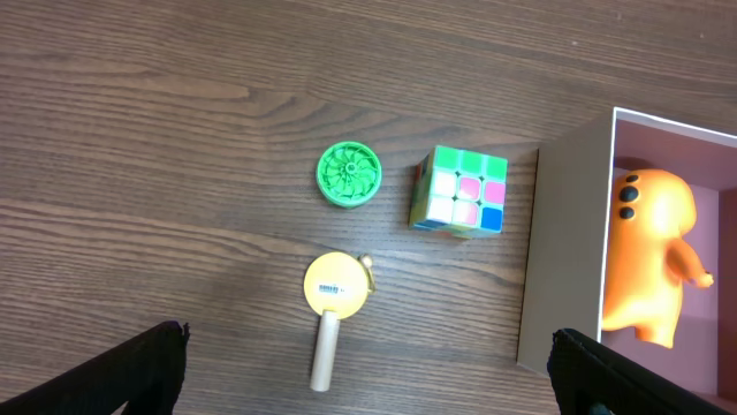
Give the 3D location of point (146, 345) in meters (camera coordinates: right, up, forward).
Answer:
(-0.048, -0.029, 0.080)

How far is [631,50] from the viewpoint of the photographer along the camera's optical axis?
377 mm

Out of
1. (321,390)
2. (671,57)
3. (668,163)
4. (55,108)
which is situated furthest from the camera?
(671,57)

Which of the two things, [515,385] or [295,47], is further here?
[295,47]

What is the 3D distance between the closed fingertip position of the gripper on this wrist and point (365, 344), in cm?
21.4

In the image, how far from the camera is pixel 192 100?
31.0 cm

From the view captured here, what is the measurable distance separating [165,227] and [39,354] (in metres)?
0.120

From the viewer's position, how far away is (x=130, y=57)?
309 millimetres

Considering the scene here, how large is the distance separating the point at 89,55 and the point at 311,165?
0.203m

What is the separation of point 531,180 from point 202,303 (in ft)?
0.975

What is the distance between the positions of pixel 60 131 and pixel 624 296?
0.449 m

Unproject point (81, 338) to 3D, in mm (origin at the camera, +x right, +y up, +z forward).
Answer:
(-211, -95, 270)

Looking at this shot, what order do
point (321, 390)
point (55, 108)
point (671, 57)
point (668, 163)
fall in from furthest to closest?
1. point (671, 57)
2. point (668, 163)
3. point (55, 108)
4. point (321, 390)

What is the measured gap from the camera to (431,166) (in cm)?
27.5

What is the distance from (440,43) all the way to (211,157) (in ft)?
0.756

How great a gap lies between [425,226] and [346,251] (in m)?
0.067

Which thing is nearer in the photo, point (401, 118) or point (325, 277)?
point (325, 277)

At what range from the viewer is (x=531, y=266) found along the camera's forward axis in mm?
316

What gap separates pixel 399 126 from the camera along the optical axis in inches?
13.00

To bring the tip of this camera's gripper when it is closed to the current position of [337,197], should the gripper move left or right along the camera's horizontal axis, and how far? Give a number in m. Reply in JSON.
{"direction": "left", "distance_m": 0.024}

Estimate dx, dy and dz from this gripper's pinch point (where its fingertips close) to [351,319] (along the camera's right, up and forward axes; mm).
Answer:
(-14, -55, 203)

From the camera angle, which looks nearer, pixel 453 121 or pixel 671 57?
pixel 453 121

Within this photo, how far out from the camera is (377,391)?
29.2cm

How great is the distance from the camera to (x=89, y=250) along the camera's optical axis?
11.05 inches

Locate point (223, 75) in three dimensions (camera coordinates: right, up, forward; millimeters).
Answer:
(-124, 113, 317)

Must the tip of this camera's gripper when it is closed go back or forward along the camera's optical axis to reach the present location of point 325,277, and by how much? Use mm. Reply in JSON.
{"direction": "forward", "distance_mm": 190}

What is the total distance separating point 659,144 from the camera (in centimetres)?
28.7
